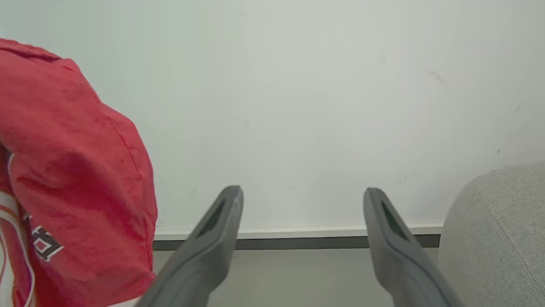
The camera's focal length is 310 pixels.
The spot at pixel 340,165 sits 72.0 cm from the camera.
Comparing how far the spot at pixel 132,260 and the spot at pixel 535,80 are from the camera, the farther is the spot at pixel 535,80.
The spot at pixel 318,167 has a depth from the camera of 73.8 cm.
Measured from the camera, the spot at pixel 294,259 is 81.9 cm away.
